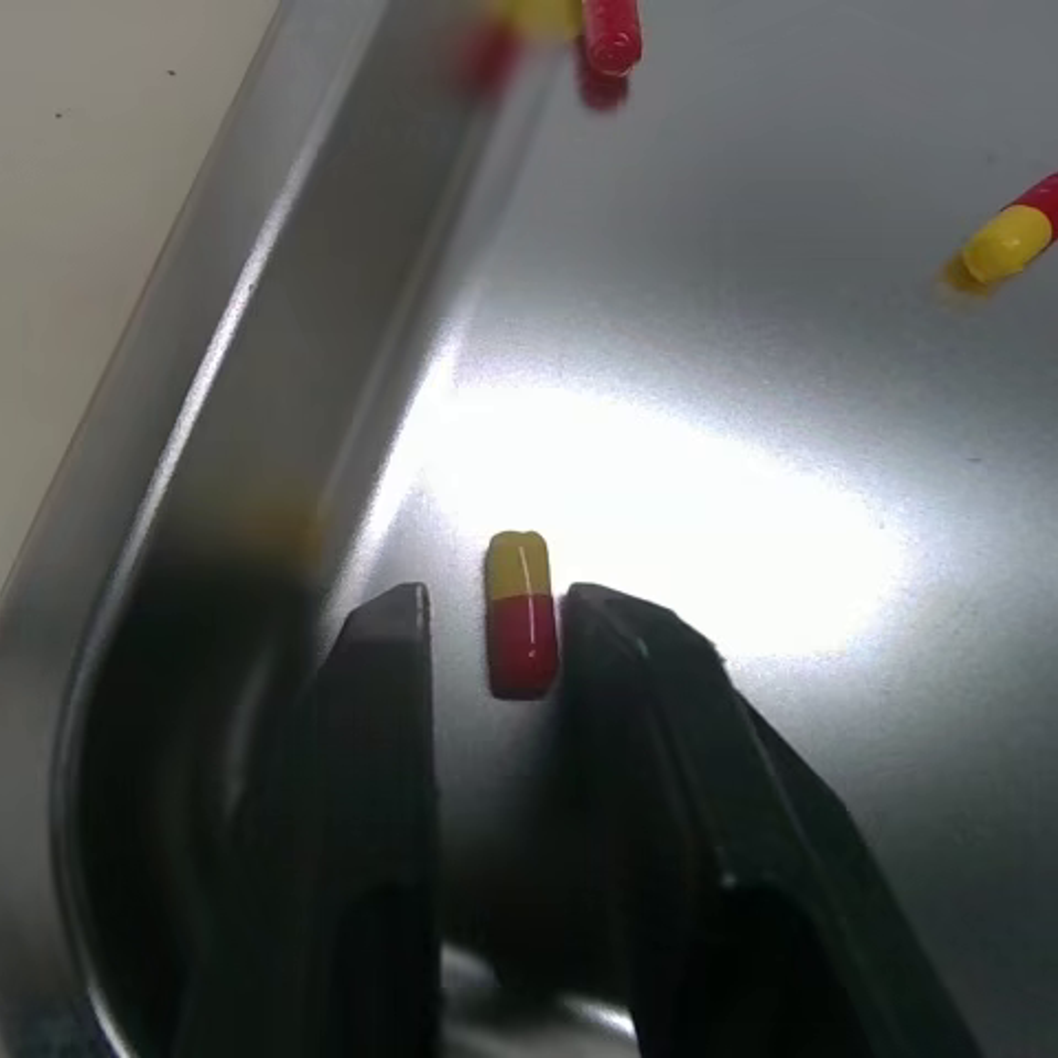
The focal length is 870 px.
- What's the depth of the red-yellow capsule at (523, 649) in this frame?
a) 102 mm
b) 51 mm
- a
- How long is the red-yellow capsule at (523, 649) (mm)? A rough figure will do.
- 20 mm
